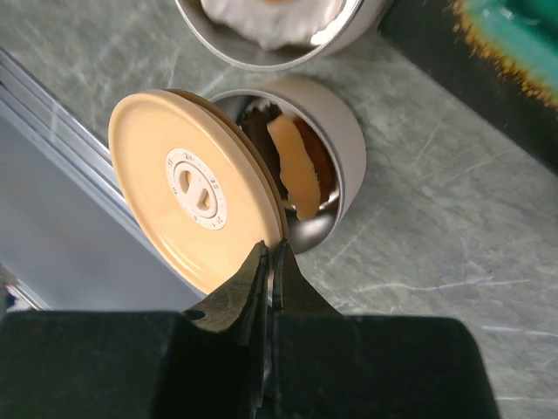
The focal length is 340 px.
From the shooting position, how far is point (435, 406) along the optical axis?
0.028 m

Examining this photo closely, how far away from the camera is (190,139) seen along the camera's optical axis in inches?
5.54

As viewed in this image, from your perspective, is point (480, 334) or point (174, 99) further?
point (480, 334)

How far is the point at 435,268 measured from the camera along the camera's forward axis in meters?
0.264

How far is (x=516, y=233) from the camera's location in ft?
0.740

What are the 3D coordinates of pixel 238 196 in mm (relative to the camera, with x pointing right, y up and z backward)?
(-19, 4, -137)

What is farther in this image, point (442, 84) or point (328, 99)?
point (328, 99)

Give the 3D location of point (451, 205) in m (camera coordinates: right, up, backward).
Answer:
(0.115, 0.001, -0.236)

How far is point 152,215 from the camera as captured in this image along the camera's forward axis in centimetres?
19.8

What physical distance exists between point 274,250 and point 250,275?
3.4 cm

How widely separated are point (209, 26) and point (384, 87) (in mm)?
113

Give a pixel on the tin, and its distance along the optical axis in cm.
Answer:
[344,140], 20.4 cm

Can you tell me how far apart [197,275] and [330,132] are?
0.360 feet

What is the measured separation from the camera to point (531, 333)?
25.3 cm

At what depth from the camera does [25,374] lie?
0.100ft

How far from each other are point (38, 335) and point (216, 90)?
0.883ft

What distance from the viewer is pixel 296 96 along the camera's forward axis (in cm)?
19.5

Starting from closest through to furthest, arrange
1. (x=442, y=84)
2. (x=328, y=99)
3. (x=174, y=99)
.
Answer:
(x=174, y=99) → (x=442, y=84) → (x=328, y=99)
